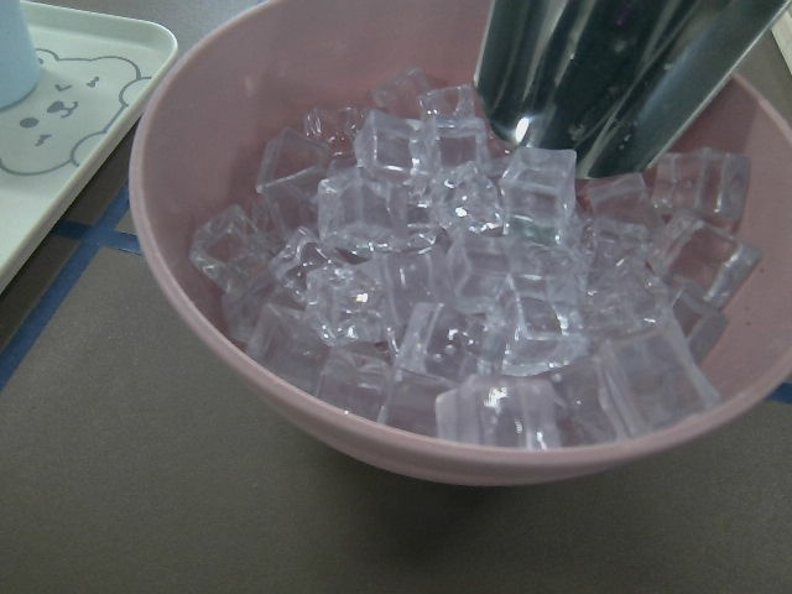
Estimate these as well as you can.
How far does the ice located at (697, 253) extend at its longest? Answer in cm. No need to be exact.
3 centimeters.
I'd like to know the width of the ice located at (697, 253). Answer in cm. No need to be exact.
About 2 centimeters, judging by the image.
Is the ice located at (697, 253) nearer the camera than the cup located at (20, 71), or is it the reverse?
It's the ice.
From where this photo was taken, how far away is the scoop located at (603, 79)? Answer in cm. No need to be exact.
Estimated at 19 centimeters.
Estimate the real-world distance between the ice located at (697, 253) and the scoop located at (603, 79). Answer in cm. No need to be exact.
Approximately 7 centimeters.
